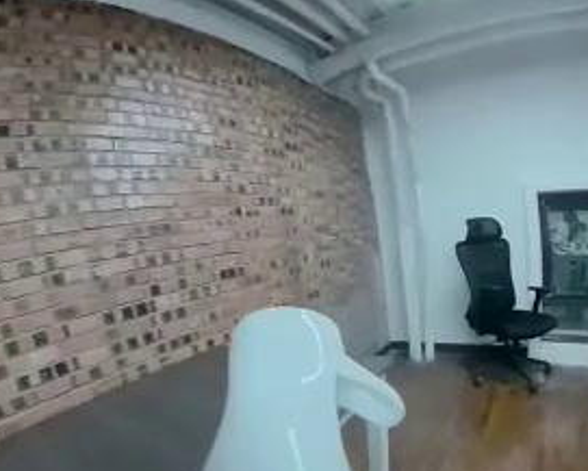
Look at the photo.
depth to pixel x=487, y=450 (metres)	1.30
pixel x=152, y=315 compared to pixel x=59, y=348, nearer	pixel x=59, y=348
pixel x=220, y=224 camera distance (metres)	1.64
range to pixel x=174, y=79 (metres)	1.58
